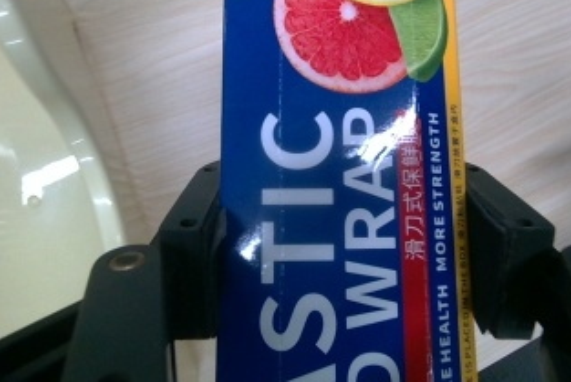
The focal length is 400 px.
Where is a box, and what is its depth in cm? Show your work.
Location: (343, 307)
Opposite edges: (223, 162), (462, 162)
Apparent size = 462 - 223 = 239 px
Real size ≈ 5.1 cm
Depth = focal length · real size / apparent size = 400 · 5.1 / 239 = 8.5 cm
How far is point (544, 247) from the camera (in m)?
0.071
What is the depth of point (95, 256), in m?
0.302
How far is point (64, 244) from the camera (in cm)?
29.9
